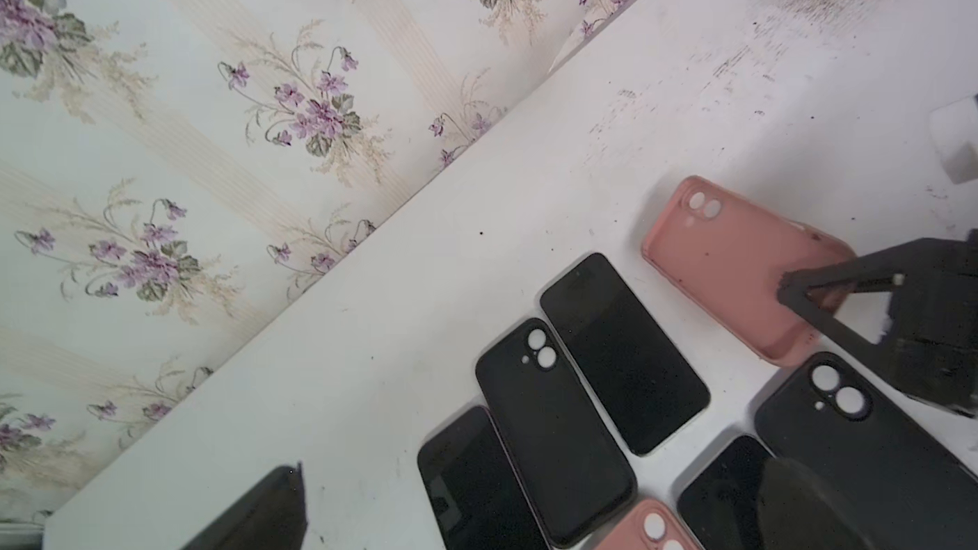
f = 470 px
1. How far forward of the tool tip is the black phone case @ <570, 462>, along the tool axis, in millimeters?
176
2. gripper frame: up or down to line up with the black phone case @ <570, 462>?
down
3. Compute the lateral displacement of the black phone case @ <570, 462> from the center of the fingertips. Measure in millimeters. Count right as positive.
+29
